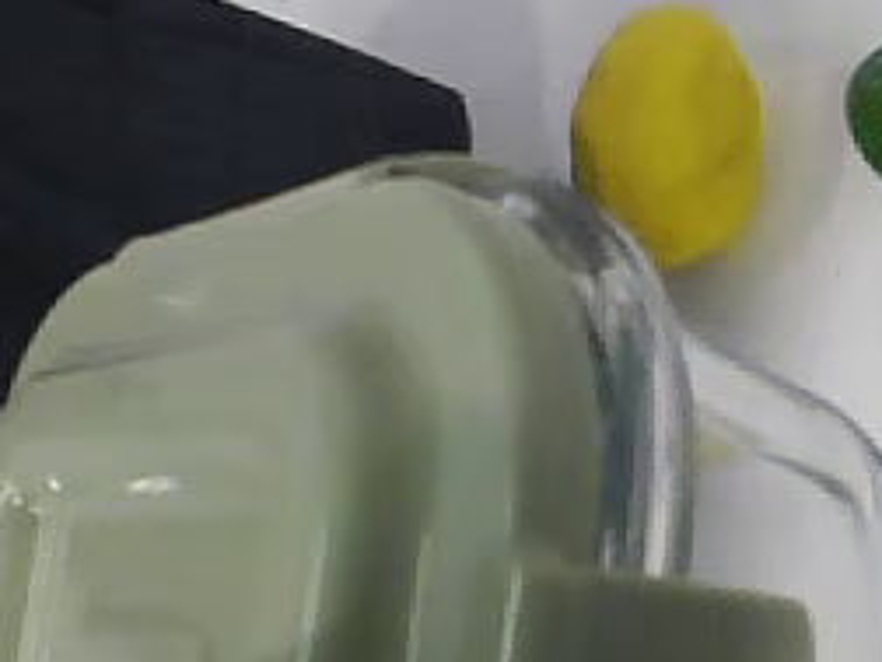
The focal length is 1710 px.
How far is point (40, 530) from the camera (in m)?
0.161
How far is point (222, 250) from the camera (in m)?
0.141
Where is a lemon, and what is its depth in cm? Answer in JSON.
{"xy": [670, 99], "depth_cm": 42.5}
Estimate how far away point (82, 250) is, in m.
0.400
